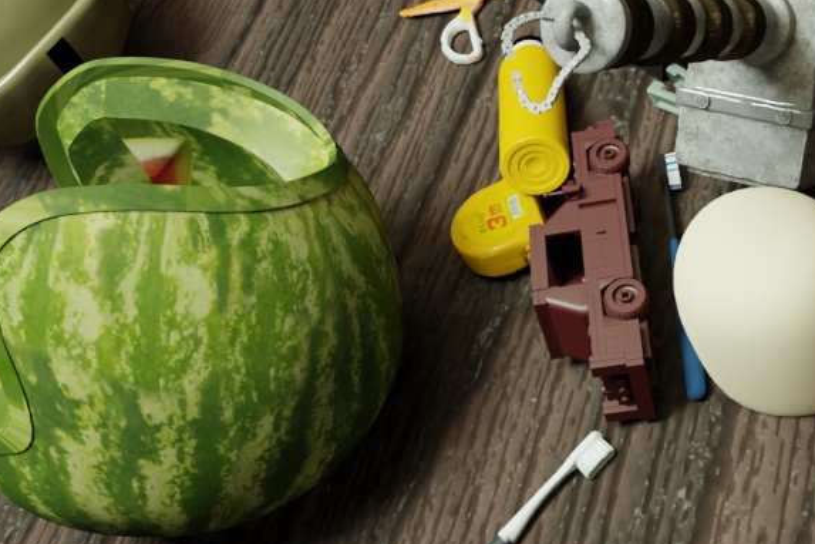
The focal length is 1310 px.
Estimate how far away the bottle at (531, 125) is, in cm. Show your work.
Opposite edges: (525, 39), (537, 196)
Actual size across the view ≈ 10.3 cm
Size in the image = √((537 − 525)² + (196 − 39)²) = 157 px
Distance from the camera = focal length × actual size / size in the image = 1310 × 10.3 / 157 = 85.9 cm
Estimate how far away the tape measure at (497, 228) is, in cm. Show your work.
Opposite edges: (500, 180), (500, 277)
Actual size across the view ≈ 6.0 cm
Size in the image = 277 − 180 = 97 px
Distance from the camera = focal length × actual size / size in the image = 1310 × 6.0 / 97 = 81.0 cm
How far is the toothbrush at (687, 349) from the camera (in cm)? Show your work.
Opposite edges: (668, 153), (698, 401)
Actual size across the view ≈ 14.3 cm
Size in the image = √((698 − 668)² + (401 − 153)²) = 250 px
Distance from the camera = focal length × actual size / size in the image = 1310 × 14.3 / 250 = 74.9 cm
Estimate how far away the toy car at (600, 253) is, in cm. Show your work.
Opposite edges: (579, 131), (607, 421)
Actual size across the view ≈ 16.5 cm
Size in the image = √((607 − 579)² + (421 − 131)²) = 291 px
Distance from the camera = focal length × actual size / size in the image = 1310 × 16.5 / 291 = 74.3 cm
